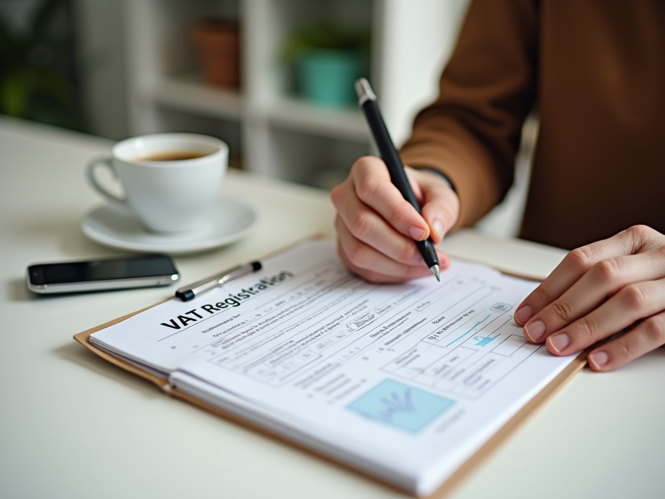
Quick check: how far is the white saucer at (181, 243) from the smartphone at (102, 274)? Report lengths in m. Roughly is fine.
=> Approx. 0.09 metres.
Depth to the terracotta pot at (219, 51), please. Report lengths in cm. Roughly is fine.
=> Approx. 181 centimetres.
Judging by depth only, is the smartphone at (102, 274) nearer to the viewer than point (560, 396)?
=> Nope.
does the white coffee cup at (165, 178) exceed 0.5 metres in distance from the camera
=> Yep.
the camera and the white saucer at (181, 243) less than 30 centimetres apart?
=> Nope.
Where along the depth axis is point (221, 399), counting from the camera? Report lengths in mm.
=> Approx. 616 millimetres.
